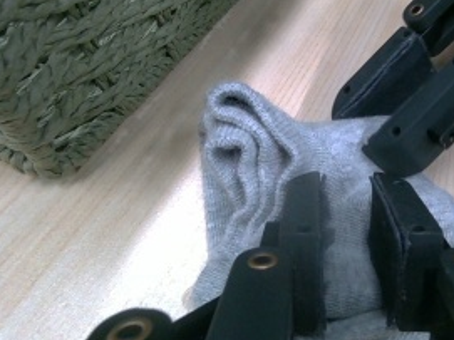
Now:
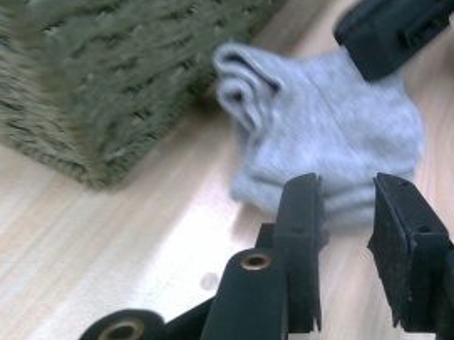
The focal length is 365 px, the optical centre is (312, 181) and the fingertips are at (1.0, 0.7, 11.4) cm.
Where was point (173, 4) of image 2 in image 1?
out of view
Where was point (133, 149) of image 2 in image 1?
[92, 129]
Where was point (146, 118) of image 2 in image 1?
[109, 88]
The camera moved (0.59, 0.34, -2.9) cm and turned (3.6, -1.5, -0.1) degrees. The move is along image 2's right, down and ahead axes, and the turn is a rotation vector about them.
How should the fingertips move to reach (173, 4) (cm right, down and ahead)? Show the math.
Match in image 1: out of view, so can't triangulate
Depth by eye ≈ 12.8 cm
Right of the camera = (x - centre x) · depth / focal length = (173 - 312) · 12.8 / 365 = -4.9 cm
Down from the camera = (y - centre y) · depth / focal length = (4 - 181) · 12.8 / 365 = -6.2 cm
Offset = (right, down, depth) - fingertips = (-4.9, -6.2, 12.8) - (1.0, 0.7, 11.4) = (-5.9, -6.9, 1.4) cm
Between the fingers? no
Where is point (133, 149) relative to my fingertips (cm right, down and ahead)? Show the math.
Match in image 1: (92, 129)
Lens distortion: small
Without the rotation = (92, 129) rotated by (-3.6, 1.5, 0.1) degrees = (106, 152)
Shift in x = 106 - 133 = -27 px
Pixels from centre = 106 - 312 = -206 px
Depth = (focal length · move right - pixels from centre · move ahead) / shift = (365 · 0.59 - (-206) · (-2.9)) / (-27) = (215.35 - 597.4) / (-27) = -382.05 / (-27) = 14.2 cm
Right of the camera = (x - centre x) · depth / focal length = (133 - 312) · 14.2 / 365 = -7.0 cm
Down from the camera = (y - centre y) · depth / focal length = (149 - 181) · 14.2 / 365 = -1.2 cm
Offset = (right, down, depth) - fingertips = (-7.0, -1.2, 14.2) - (1.0, 0.7, 11.4) = (-8.0, -1.9, 2.8) cm
Between the fingers? no
